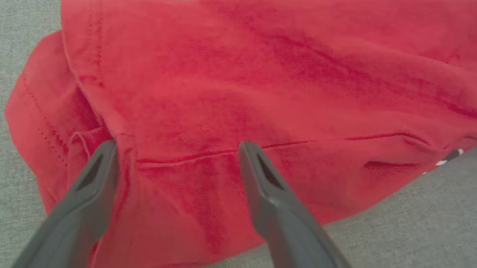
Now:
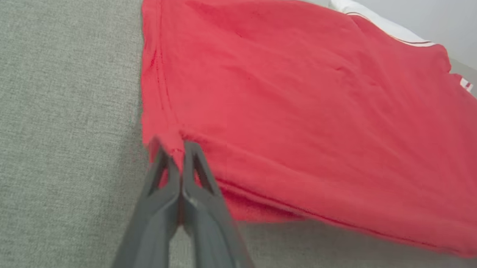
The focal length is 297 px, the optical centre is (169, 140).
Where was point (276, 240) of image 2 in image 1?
out of view
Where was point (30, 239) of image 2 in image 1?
out of view
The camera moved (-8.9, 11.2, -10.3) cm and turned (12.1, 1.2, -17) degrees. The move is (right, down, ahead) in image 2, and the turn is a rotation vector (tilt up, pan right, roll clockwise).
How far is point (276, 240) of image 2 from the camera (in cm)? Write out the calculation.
Same point in image 1: out of view, so can't triangulate
Depth ≈ 17.2 cm
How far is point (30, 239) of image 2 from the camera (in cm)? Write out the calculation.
Same point in image 1: out of view, so can't triangulate
Depth ≈ 13.8 cm
